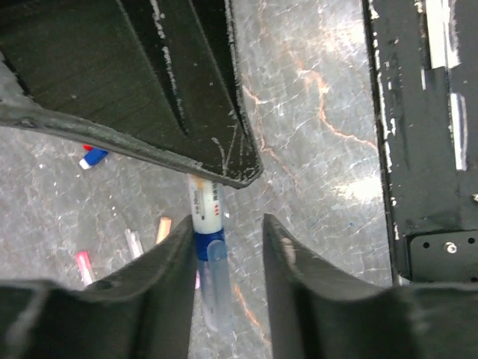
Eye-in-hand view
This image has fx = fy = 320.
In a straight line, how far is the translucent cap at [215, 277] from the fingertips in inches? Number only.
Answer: 1.4
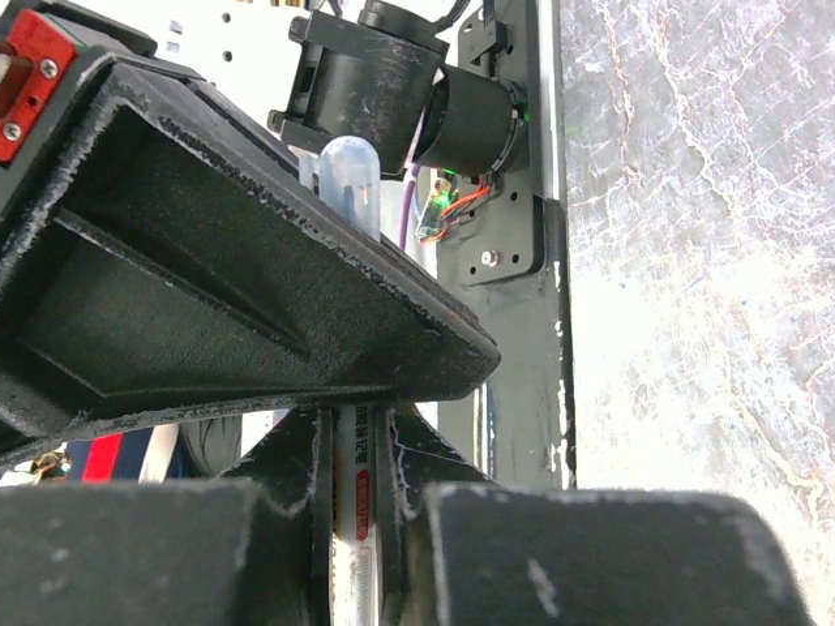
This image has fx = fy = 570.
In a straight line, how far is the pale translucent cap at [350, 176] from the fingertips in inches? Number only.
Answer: 2.3
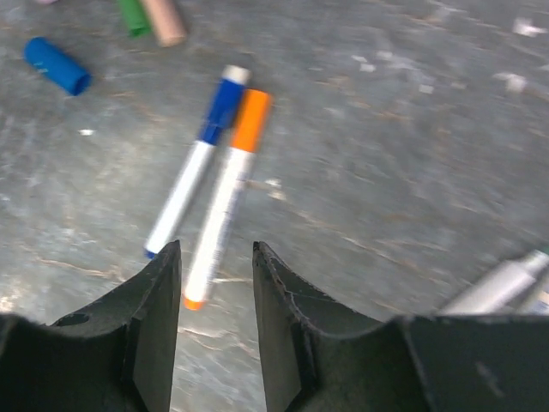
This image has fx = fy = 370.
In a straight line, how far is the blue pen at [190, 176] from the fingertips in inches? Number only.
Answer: 2.4
